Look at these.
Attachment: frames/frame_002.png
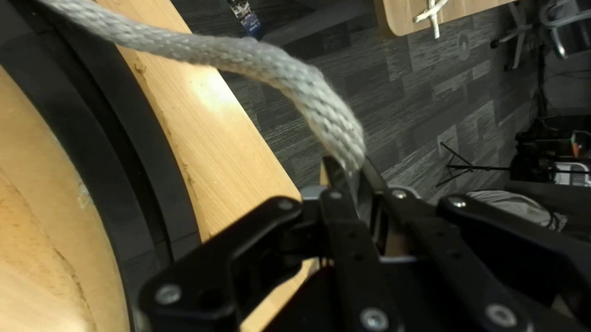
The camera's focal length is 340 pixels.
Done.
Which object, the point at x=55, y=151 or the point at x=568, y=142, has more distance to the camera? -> The point at x=568, y=142
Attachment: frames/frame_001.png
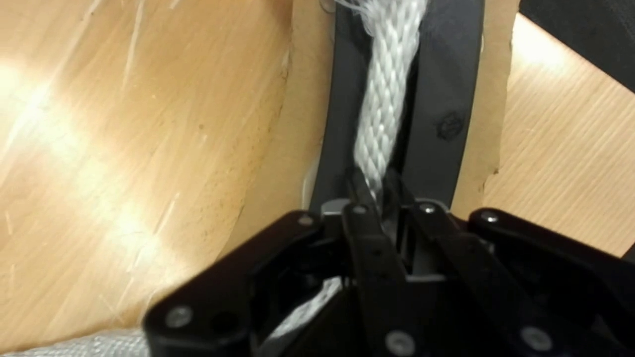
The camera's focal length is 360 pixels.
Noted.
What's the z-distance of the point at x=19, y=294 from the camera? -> 28.2 centimetres
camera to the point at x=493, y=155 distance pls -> 17.9 centimetres
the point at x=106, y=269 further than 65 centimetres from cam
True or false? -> False
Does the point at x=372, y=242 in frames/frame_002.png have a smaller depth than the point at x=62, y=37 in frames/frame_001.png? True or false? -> True
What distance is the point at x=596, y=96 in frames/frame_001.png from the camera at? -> 22.6 centimetres
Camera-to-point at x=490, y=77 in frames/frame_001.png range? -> 16.7 centimetres
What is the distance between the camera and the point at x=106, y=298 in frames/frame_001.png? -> 27.3 centimetres
